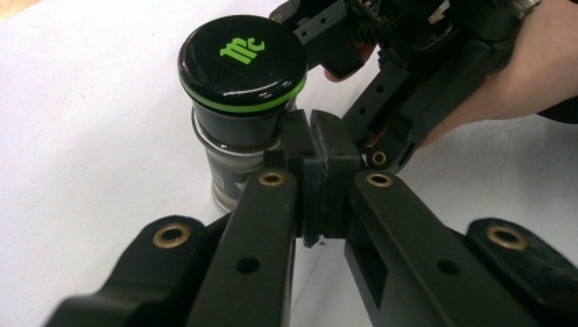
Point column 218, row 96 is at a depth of 8.5 cm.
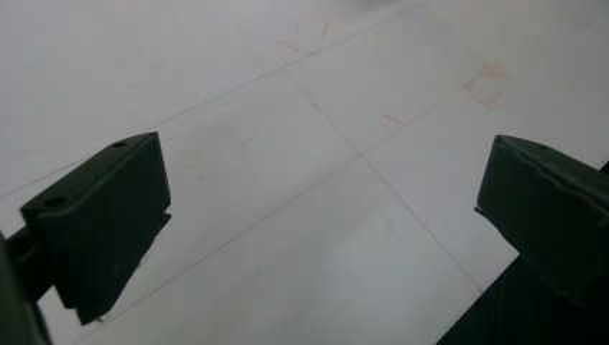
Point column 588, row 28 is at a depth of 30.6 cm.
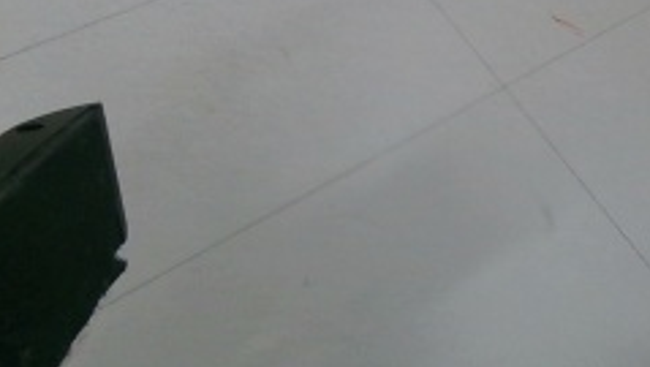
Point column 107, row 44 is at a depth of 20.9 cm.
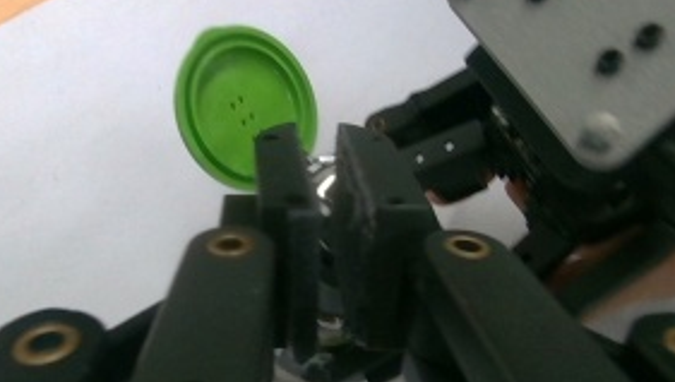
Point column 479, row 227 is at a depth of 27.3 cm.
